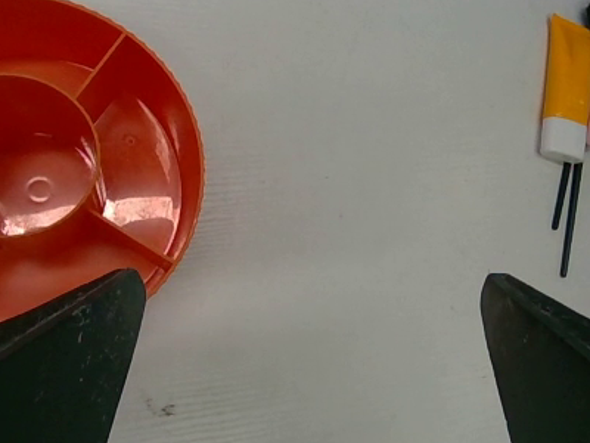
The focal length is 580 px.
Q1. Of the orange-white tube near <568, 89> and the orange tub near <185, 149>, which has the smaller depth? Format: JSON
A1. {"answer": "orange tub"}

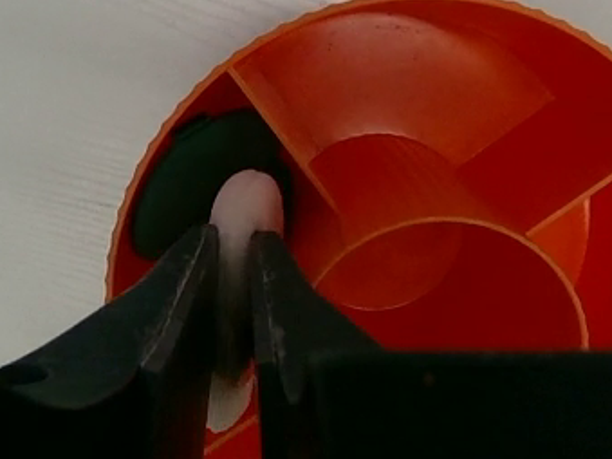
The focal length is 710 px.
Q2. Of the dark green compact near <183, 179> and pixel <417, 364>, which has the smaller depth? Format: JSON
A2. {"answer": "pixel <417, 364>"}

